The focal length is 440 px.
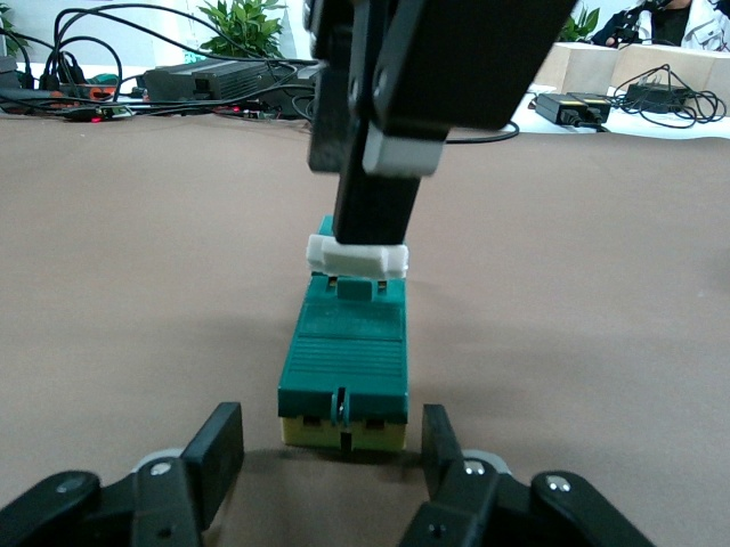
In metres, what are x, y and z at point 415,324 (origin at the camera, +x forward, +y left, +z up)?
(0.222, -0.024, -0.023)

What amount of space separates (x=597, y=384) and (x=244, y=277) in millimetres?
189

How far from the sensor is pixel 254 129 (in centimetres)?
56.9

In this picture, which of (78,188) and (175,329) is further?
(78,188)

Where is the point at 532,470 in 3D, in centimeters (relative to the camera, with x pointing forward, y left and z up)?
(15.2, -5.7, -6.6)

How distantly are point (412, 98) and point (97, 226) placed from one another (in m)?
0.289

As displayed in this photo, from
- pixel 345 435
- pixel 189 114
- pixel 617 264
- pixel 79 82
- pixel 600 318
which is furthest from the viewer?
pixel 79 82

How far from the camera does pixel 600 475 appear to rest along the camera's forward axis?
0.150 m

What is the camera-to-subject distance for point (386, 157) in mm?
124

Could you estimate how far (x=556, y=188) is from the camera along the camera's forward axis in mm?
402

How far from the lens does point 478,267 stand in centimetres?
27.3

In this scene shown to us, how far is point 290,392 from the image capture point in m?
0.144

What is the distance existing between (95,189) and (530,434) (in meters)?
0.387

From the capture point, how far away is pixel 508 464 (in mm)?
153

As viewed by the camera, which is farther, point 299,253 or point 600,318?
point 299,253

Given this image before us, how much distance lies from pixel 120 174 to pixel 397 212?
1.174 ft

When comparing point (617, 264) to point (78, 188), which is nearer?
point (617, 264)

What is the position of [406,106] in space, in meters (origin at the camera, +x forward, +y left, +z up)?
(0.111, -0.010, 0.043)

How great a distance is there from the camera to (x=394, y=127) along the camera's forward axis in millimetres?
115

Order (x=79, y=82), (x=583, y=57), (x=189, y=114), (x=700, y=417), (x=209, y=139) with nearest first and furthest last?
(x=700, y=417) → (x=209, y=139) → (x=189, y=114) → (x=79, y=82) → (x=583, y=57)

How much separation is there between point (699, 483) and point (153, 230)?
326 millimetres

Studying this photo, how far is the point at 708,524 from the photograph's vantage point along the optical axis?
0.136 metres

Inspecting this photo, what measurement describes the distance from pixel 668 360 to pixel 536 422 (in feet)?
0.269
